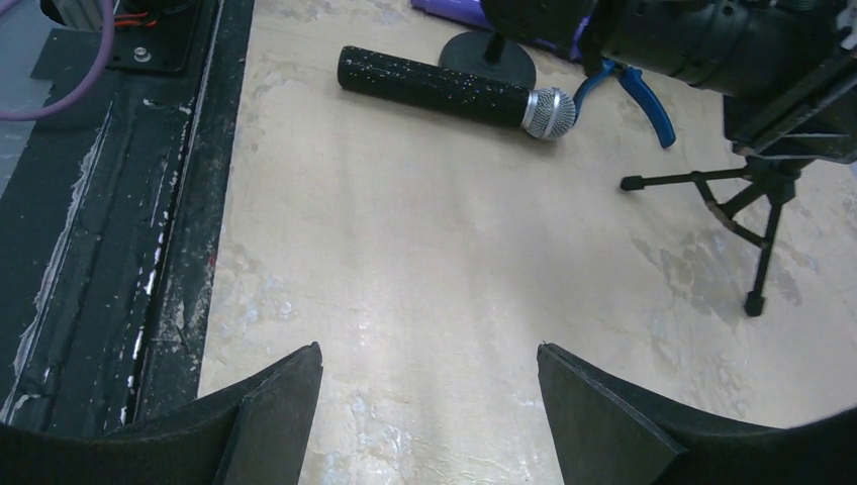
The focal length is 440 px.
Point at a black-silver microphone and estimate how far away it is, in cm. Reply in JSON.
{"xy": [420, 85], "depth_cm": 41.6}
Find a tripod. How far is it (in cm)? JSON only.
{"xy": [772, 176], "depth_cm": 35.1}
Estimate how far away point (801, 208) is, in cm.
47.9
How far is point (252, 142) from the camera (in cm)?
38.8
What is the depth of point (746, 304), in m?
0.394
